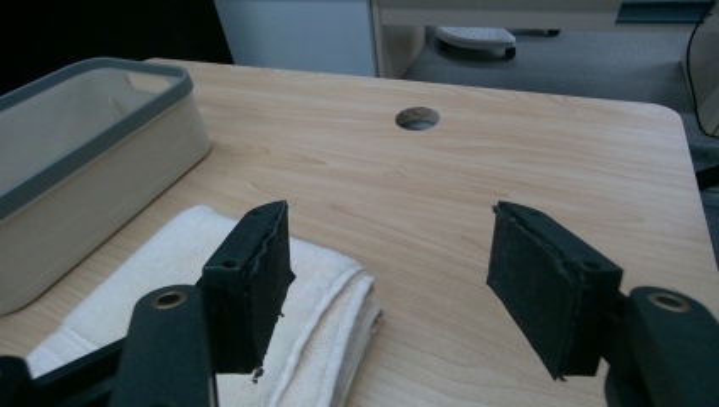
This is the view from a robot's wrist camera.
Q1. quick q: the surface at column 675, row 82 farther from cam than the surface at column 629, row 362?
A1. yes

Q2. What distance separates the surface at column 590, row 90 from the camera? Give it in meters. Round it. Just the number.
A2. 1.5

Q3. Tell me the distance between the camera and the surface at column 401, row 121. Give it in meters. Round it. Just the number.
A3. 0.4

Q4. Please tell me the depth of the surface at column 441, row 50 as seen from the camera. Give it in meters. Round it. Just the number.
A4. 1.9

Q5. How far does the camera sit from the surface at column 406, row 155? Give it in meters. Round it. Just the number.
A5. 0.4

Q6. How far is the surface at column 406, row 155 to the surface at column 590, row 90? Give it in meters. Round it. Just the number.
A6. 1.4

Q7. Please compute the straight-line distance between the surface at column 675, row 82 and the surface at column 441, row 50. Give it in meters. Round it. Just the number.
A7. 1.0

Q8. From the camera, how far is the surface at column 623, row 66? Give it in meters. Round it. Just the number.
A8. 1.6

